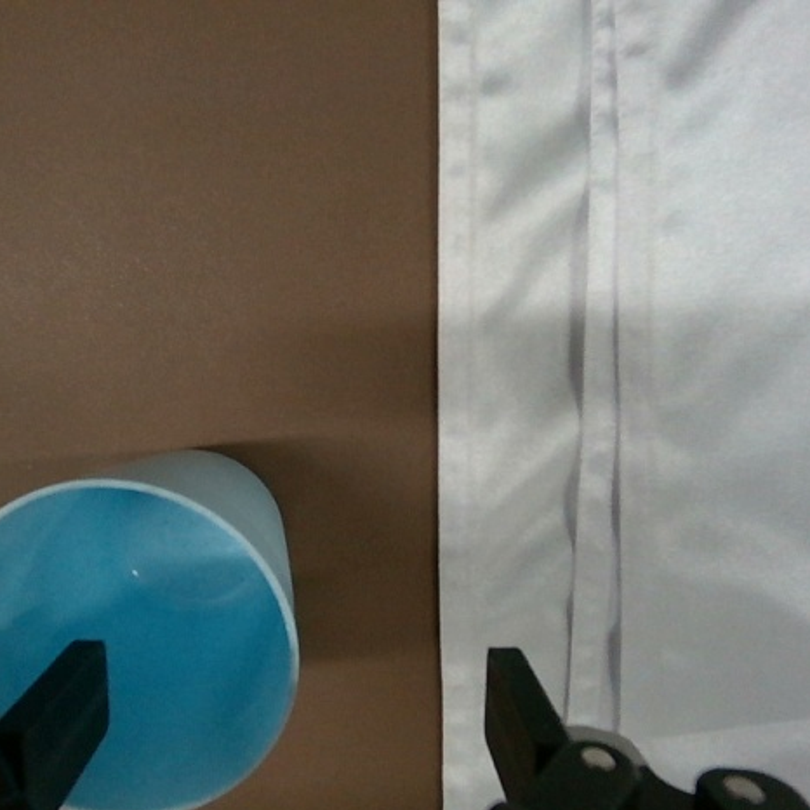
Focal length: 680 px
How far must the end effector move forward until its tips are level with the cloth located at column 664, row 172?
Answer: ~0.047 m
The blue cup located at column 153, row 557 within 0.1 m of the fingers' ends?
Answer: Yes
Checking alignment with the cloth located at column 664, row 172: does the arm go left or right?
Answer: Right
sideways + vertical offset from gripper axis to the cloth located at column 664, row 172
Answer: Right: 0.107 m, then up: 0.134 m
